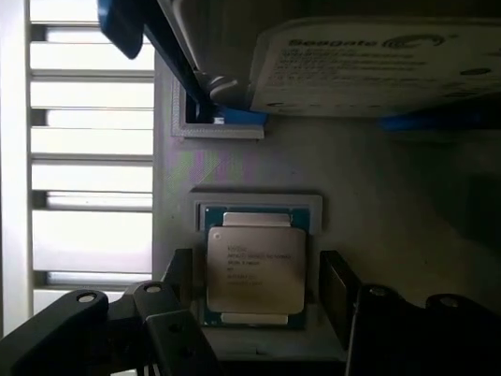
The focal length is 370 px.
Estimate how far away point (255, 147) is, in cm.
16.7
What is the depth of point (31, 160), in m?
0.179
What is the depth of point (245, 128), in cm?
13.0
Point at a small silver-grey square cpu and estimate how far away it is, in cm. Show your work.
Location: (256, 271)
Edge pixels: (205, 269), (305, 271)
Apparent size = sqrt((305 - 205)^2 + (271 - 269)^2) = 100 px
Physical size: about 4.2 cm
Depth = focal length * physical size / apparent size = 370 * 4.2 / 100 = 15.5 cm
